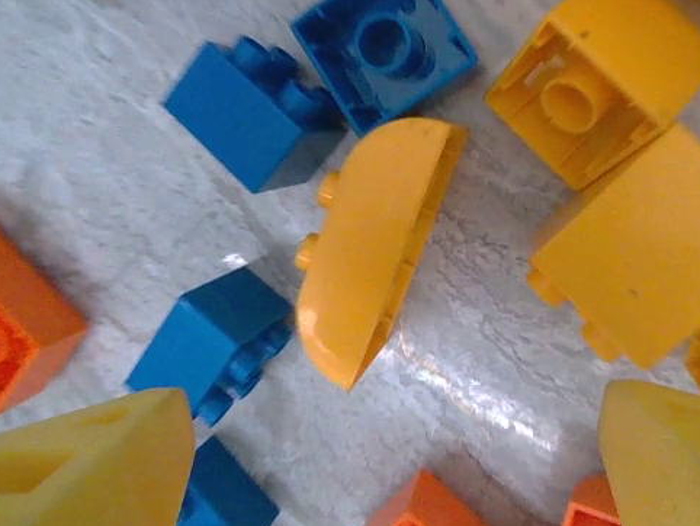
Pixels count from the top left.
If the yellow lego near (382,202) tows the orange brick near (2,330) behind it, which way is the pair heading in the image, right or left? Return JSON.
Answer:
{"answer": "right"}
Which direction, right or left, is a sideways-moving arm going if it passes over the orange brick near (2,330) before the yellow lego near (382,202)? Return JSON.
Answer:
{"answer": "right"}
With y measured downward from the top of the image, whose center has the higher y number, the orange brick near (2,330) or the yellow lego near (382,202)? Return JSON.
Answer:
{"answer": "the orange brick"}
